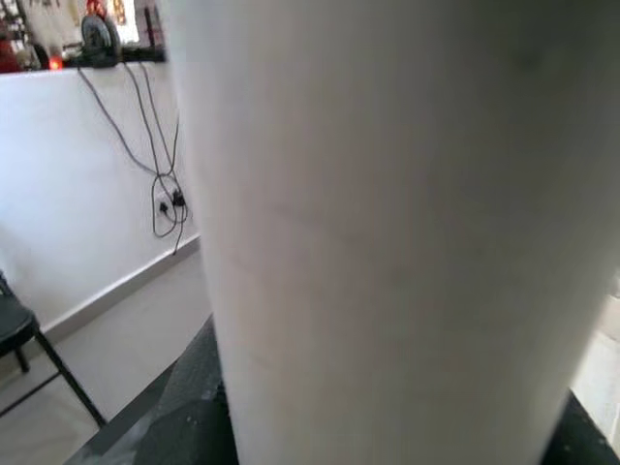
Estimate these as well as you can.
Query: Please compute the straight-line distance between point [573, 139] and point [203, 21].
[A] 2.1 centimetres
[B] 9.5 centimetres
[C] 1.0 centimetres
[D] 4.5 centimetres
Result: D
Query: i need the depth for point [560, 170]
[A] 4.4 centimetres
[B] 6.9 centimetres
[C] 11.0 centimetres
[D] 2.8 centimetres
Result: A
Query: checking depth order, point [435, 213] or point [133, 404] nearer the camera?
[A] point [133, 404]
[B] point [435, 213]
Result: B
Query: Determine whether point [91, 91] or point [573, 139] is closer to the camera.
[A] point [573, 139]
[B] point [91, 91]
Result: A
